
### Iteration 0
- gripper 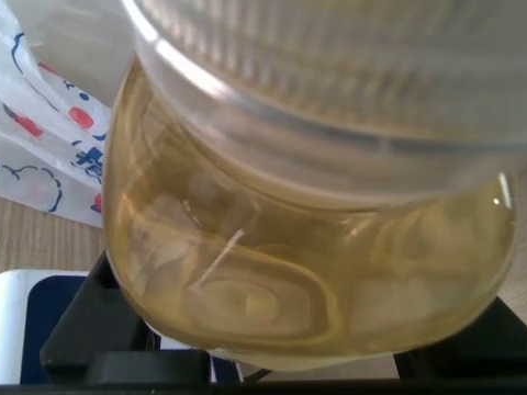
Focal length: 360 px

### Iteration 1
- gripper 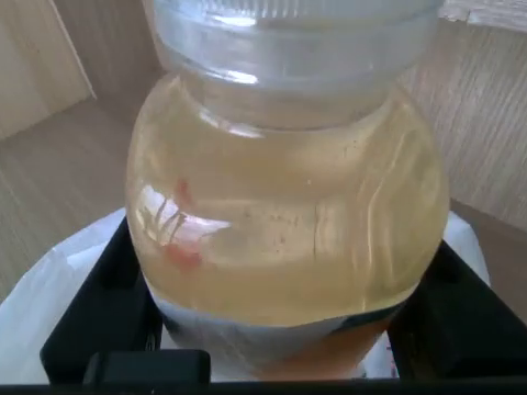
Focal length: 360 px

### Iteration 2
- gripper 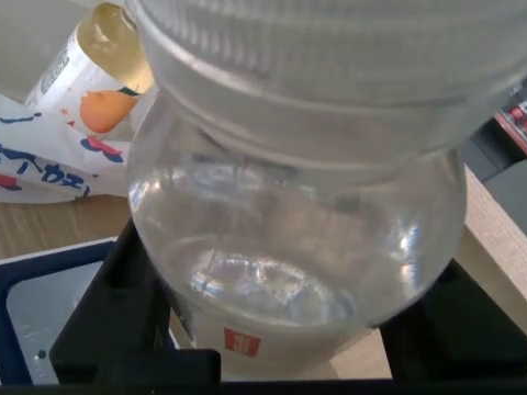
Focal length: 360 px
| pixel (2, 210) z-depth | 24.3 centimetres |
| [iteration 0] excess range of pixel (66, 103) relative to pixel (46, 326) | 5.7 centimetres |
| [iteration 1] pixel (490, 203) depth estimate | 36.1 centimetres |
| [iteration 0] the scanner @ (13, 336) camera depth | 12.2 centimetres |
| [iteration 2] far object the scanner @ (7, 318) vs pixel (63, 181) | pixel (63, 181) |
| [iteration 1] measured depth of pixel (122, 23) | 57.8 centimetres |
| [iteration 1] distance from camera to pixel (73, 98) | 60.1 centimetres |
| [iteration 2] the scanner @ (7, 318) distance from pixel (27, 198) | 13.1 centimetres |
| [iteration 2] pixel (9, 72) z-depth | 30.9 centimetres |
